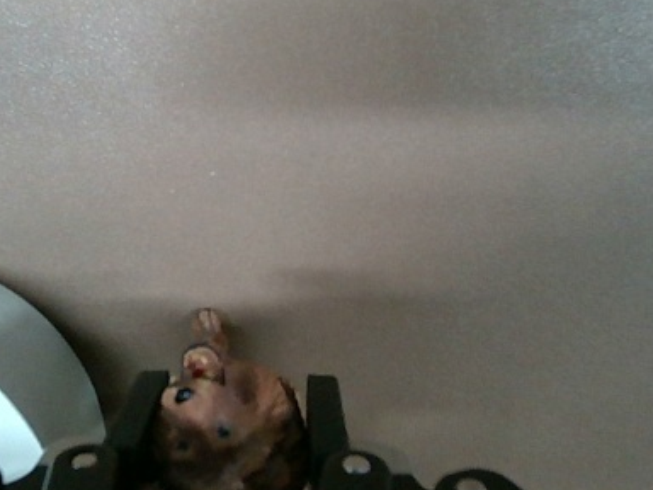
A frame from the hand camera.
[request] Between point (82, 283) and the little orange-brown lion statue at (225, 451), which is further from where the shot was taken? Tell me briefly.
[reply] That would be point (82, 283).
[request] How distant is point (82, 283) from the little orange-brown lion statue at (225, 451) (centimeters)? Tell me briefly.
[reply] The distance is about 7.9 cm.
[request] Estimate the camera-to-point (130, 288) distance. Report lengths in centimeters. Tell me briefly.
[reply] 18.3 cm or so.
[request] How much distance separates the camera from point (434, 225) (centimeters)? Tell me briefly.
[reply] Close to 18.1 cm.
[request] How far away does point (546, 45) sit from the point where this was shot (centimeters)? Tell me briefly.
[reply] Approximately 16.8 cm.
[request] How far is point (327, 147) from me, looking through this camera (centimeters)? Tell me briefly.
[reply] 17.4 cm.
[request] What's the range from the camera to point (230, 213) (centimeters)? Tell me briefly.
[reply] The camera is 17.8 cm from point (230, 213).
